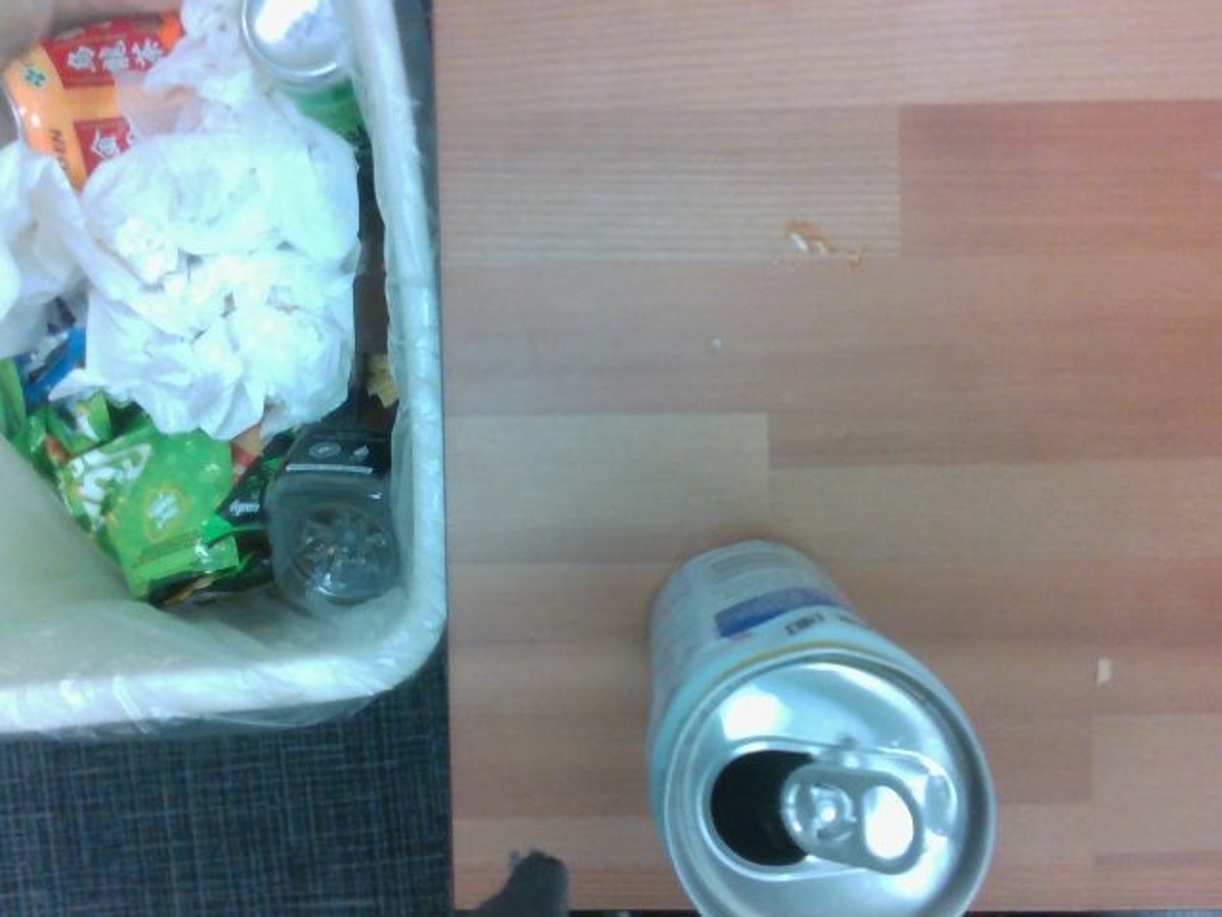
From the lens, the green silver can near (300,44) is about 44.6 cm away.
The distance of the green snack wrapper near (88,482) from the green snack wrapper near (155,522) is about 4.1 cm.
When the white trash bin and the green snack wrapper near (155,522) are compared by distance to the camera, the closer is the white trash bin.
